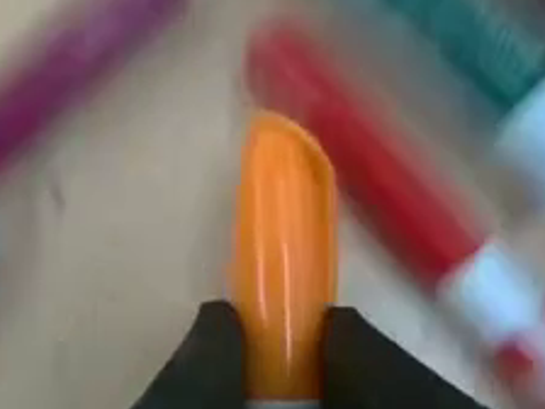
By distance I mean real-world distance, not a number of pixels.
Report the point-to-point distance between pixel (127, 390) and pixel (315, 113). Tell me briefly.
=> Roughly 5 cm.
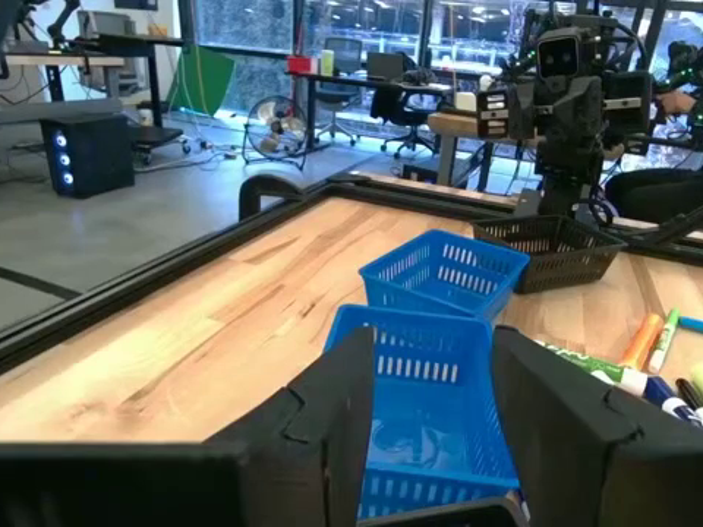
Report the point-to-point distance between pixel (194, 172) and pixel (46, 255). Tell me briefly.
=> Roughly 180 cm.
